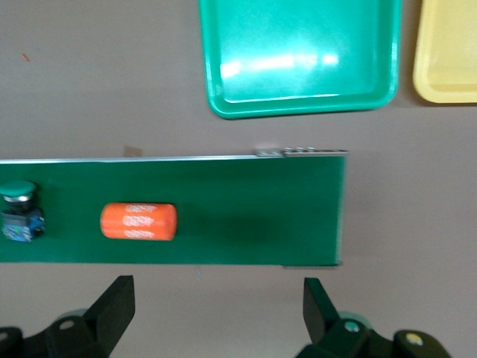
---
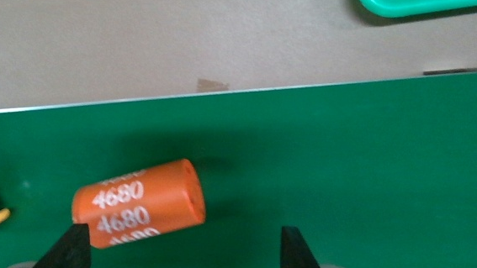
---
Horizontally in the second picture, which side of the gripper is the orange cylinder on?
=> left
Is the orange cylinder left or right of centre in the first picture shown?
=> left
